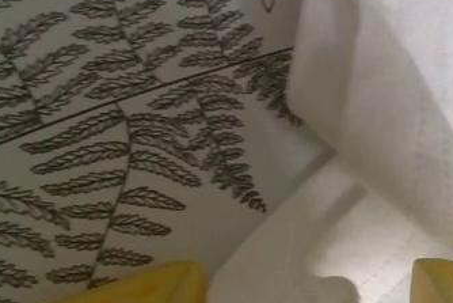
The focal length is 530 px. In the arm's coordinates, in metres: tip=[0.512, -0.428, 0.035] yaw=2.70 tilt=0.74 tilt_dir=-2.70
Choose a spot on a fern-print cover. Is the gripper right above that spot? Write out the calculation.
Fern-print cover: pixel (26, 61)
Where the gripper would land: (300, 278)
Error right in the picture ≈ -0.046 m
Error up in the picture ≈ 0.038 m
Picture right, in the arm's axes = (cos(yaw), sin(yaw)) = (cos(2.70), sin(2.70)) = (-0.904, 0.427)
Picture up, in the arm's axes = (-sin(yaw), cos(yaw)) = (-0.427, -0.904)
Move = error right × picture right + error up × picture up = -0.046 × (-0.904, 0.427) + 0.038 × (-0.427, -0.904) = (0.025, -0.054) m
Target = tip + move = (0.512, -0.428) + (0.025, -0.054) = (0.537, -0.482) m
Length of the move = √(0.025² + (-0.054)²) = 0.060 m
Lined up (within 0.02 m)? 0.060 ≥ 0.02, so no
